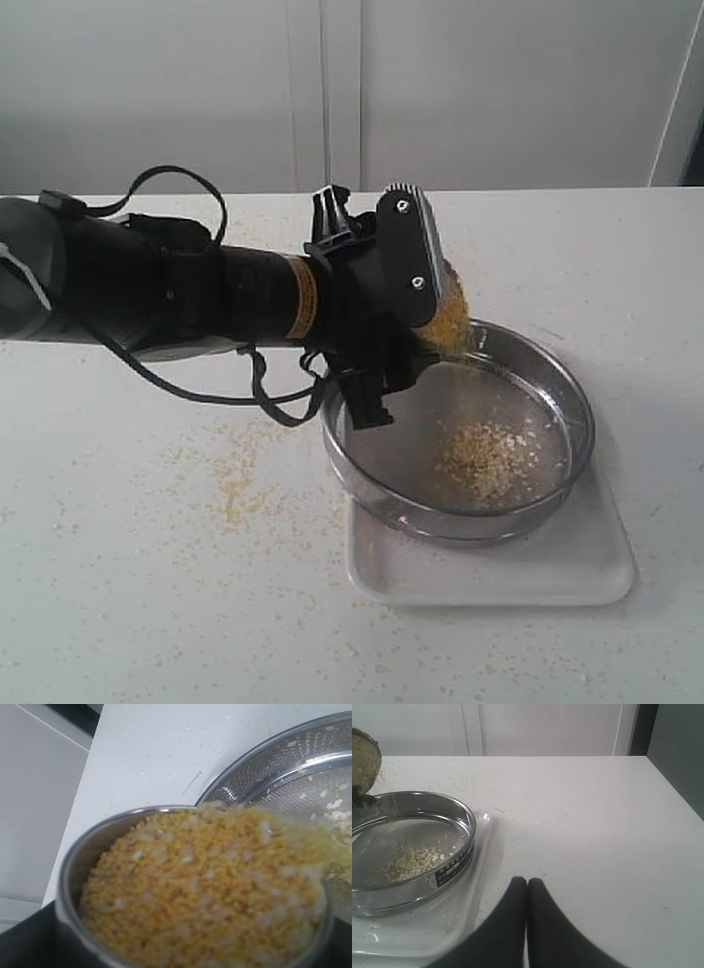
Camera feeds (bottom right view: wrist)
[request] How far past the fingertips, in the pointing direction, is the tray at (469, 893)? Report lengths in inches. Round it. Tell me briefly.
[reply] The approach depth from the fingertips to the tray at (469, 893) is about 7 inches.
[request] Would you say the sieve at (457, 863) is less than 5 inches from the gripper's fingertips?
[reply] Nope.
